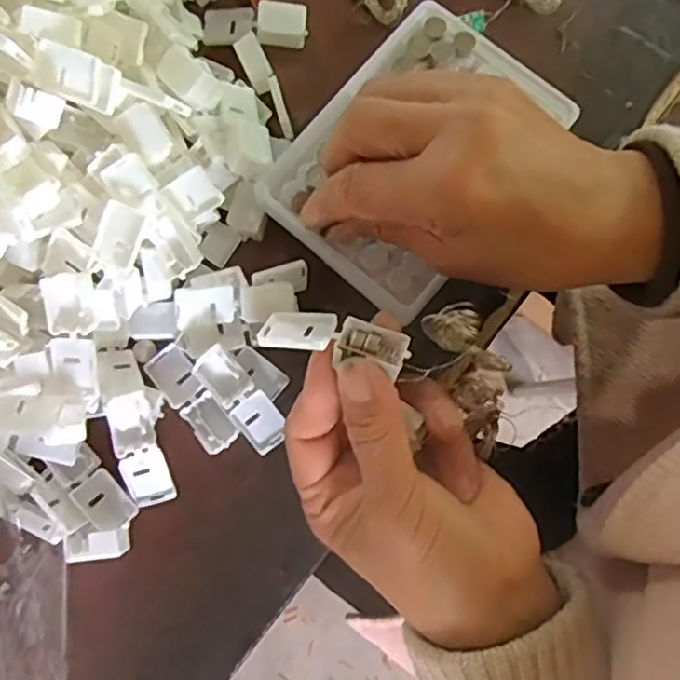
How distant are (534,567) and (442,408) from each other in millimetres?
73

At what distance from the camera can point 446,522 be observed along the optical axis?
244mm

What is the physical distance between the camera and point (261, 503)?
31.5cm

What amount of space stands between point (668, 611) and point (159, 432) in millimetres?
223

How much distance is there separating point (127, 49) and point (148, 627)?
264 millimetres

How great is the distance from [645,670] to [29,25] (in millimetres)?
342

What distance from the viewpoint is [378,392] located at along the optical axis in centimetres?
24.0

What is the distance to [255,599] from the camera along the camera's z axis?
311 millimetres

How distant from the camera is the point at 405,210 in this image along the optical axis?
24.3cm

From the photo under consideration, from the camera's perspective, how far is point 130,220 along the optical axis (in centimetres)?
28.8

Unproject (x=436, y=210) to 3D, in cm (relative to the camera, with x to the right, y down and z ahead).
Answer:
(3.4, -4.6, 23.7)

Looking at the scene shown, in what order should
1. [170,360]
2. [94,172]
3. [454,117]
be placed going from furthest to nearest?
1. [170,360]
2. [94,172]
3. [454,117]

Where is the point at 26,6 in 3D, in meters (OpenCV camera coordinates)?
(-0.129, -0.138, 0.275)

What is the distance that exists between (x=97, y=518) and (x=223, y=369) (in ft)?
0.292

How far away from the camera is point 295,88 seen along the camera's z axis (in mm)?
353

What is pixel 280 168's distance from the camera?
31.0 cm

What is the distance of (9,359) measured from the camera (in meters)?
0.284

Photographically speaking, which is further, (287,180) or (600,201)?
(287,180)

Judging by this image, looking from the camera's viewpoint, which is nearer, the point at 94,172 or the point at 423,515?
the point at 423,515

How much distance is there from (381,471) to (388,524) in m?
0.020

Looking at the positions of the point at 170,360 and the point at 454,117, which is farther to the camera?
the point at 170,360

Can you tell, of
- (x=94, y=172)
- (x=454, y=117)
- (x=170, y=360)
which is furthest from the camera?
(x=170, y=360)

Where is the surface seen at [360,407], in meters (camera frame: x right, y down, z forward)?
(0.007, 0.024, 0.241)
